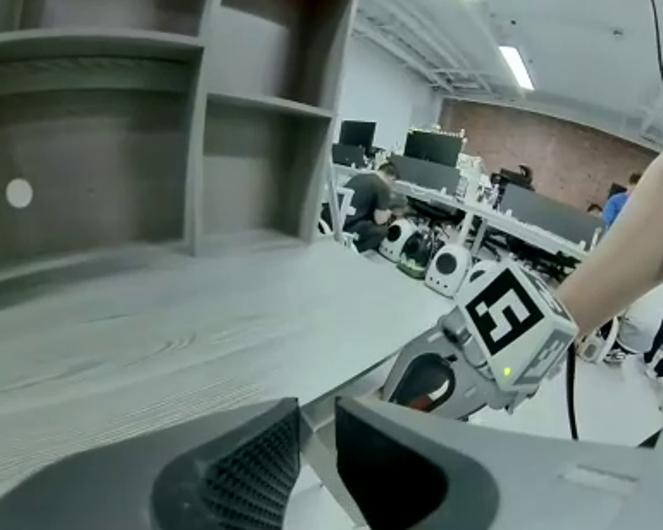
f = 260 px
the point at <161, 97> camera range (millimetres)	353
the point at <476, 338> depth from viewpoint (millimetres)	196
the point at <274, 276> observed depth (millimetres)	412
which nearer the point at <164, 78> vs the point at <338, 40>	point at <164, 78>
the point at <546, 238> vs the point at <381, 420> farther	point at <546, 238>
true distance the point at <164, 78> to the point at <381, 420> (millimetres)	536
